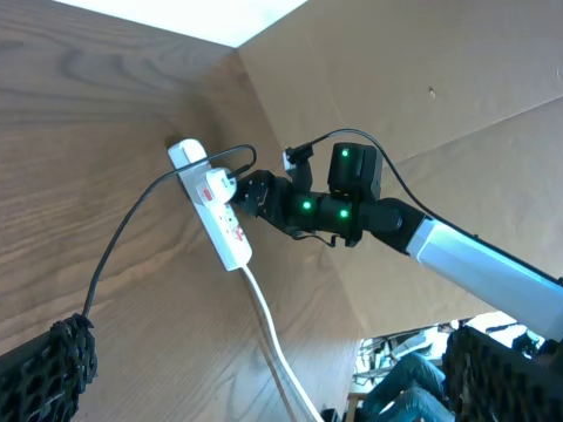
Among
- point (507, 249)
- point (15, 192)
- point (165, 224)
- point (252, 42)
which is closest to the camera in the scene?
point (15, 192)

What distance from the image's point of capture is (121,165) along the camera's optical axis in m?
0.46

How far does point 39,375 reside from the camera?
7.8 centimetres

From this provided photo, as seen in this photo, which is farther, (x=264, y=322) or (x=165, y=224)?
(x=264, y=322)

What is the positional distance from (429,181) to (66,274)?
0.74 metres

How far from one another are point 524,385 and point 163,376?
40.7 centimetres

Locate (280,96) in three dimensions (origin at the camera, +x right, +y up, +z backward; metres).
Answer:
(-0.002, 0.275, -0.917)

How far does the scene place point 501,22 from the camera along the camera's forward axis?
0.74 m

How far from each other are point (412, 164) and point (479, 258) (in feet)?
1.47

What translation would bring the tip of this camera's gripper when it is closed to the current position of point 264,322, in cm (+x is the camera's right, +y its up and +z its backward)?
(-2.4, -14.8, -52.3)

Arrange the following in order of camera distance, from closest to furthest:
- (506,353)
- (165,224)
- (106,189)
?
(506,353) → (106,189) → (165,224)

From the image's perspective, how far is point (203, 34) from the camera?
30.19 inches

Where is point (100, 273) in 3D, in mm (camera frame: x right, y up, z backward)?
(-184, -64, -380)

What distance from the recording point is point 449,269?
45.6cm

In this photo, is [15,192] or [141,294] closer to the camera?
[15,192]

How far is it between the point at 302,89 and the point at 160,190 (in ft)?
1.68

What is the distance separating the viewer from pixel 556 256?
0.81 metres

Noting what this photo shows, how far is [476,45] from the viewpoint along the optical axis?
759 mm

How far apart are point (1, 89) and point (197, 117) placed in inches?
12.89

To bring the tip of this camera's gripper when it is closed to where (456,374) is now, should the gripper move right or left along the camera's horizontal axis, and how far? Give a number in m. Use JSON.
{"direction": "right", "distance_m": 0.048}

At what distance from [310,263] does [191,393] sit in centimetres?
47.4

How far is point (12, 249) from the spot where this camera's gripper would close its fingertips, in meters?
0.32

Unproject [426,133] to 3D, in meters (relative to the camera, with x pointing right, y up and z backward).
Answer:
(0.312, 0.169, -0.831)

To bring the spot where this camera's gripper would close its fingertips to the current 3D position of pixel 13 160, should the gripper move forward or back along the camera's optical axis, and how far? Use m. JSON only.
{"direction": "forward", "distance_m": 0.249}

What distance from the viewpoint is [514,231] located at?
82.0cm

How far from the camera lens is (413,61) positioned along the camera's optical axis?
0.80 meters

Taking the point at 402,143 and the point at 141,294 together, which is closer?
the point at 141,294
